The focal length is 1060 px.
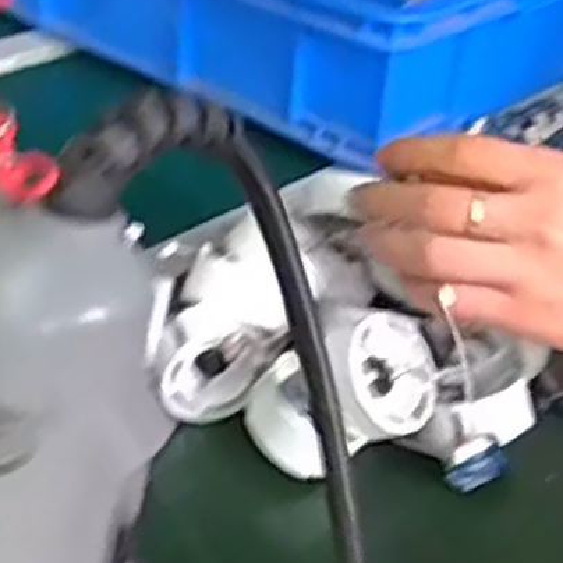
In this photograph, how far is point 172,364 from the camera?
500 mm

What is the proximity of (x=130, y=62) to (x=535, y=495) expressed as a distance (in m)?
0.509

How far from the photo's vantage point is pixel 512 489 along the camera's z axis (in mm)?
513

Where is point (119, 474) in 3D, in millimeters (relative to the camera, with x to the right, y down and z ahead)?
(-23, 28, 153)

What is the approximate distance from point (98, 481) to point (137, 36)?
72.7 cm

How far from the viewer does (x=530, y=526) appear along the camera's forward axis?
508mm

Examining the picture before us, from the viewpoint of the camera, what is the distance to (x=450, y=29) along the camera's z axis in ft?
2.384

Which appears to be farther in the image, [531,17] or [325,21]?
[531,17]

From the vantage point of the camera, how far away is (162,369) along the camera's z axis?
19.90 inches

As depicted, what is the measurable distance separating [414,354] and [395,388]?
1.8 cm

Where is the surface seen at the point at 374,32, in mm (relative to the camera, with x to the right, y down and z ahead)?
(60, -161, 681)

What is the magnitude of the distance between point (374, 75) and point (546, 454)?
28.8 cm

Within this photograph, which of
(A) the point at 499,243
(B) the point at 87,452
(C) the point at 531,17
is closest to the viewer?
(B) the point at 87,452

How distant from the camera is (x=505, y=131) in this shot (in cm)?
79.5

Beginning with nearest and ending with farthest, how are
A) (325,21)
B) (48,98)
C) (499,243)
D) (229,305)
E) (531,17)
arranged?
1. (499,243)
2. (229,305)
3. (325,21)
4. (531,17)
5. (48,98)

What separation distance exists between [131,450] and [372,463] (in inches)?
14.56

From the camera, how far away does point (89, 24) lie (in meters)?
0.866

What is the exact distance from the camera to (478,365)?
536 millimetres

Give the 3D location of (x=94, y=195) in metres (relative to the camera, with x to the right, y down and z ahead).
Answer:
(-0.027, -0.012, 0.150)

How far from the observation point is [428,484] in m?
0.514

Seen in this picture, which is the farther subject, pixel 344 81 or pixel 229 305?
pixel 344 81

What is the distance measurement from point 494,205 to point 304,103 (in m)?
0.324
